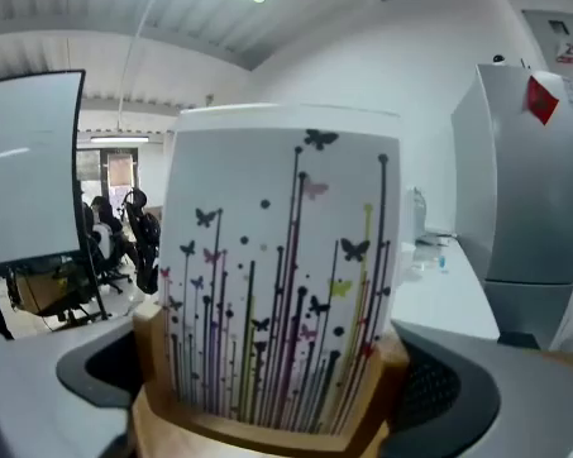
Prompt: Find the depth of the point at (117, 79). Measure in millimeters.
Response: about 1592 millimeters

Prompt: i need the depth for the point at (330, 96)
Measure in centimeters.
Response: about 151.4 centimeters

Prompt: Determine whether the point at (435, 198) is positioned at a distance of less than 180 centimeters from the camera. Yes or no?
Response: yes

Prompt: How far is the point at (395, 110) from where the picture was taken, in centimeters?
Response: about 121.4 centimeters

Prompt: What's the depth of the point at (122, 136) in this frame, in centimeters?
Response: about 265.4 centimeters

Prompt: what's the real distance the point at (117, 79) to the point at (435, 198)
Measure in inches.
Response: about 148.0 inches

